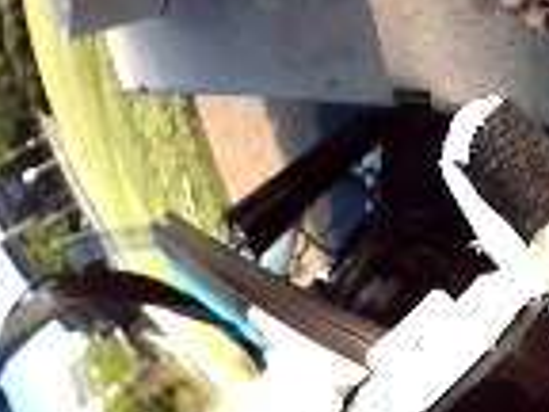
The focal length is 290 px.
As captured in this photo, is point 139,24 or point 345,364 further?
point 139,24

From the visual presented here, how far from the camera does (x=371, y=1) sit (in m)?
0.21

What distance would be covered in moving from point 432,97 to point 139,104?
235.1 cm

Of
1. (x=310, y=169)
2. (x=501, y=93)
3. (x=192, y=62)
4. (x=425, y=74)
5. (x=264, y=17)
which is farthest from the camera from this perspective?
(x=192, y=62)

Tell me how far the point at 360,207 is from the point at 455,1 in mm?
519

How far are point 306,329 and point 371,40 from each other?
27.5 cm

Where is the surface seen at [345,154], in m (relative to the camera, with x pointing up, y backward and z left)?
(0.077, -0.424, -0.105)

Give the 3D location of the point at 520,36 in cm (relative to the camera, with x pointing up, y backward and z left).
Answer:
(12.6, -14.5, -18.4)

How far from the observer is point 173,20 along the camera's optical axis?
42.0cm

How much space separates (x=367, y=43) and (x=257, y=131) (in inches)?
43.07

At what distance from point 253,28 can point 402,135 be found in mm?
298

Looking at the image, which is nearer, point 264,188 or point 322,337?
point 322,337

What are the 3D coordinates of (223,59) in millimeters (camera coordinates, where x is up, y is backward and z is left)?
(212, -395, 82)

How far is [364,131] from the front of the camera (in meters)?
0.46

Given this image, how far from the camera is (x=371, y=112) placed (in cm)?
48.4

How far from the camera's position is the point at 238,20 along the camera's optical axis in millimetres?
331

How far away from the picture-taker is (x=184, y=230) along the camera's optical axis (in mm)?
407

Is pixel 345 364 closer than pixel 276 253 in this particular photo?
Yes

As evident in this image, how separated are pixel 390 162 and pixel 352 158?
0.10 m

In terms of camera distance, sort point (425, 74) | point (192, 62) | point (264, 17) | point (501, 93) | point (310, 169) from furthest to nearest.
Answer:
point (192, 62) > point (310, 169) > point (264, 17) > point (425, 74) > point (501, 93)

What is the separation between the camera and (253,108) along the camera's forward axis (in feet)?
4.04

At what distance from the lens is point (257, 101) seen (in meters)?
1.18

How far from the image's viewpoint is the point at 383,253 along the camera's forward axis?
40.7 cm
